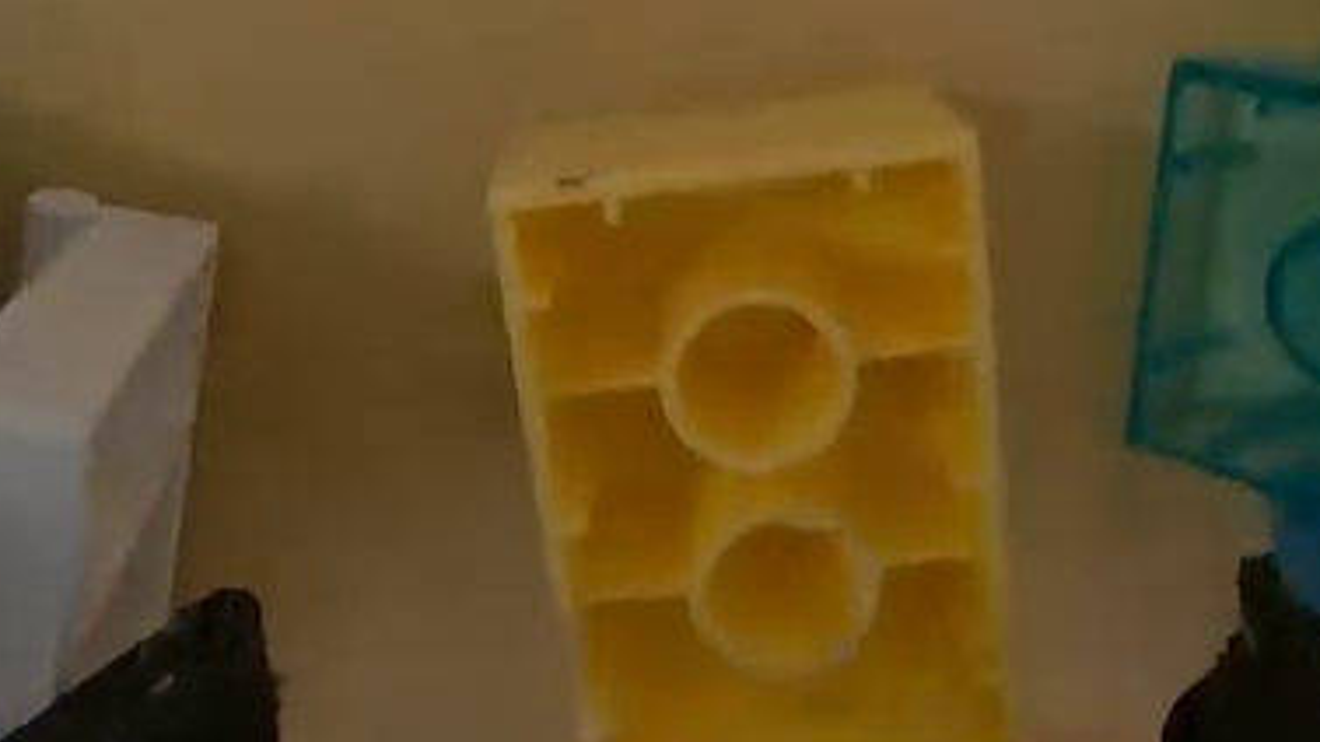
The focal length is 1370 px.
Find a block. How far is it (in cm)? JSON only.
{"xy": [751, 337], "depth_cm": 10.1}
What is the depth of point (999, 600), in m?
0.099
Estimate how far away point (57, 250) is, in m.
0.107
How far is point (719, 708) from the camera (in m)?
0.102
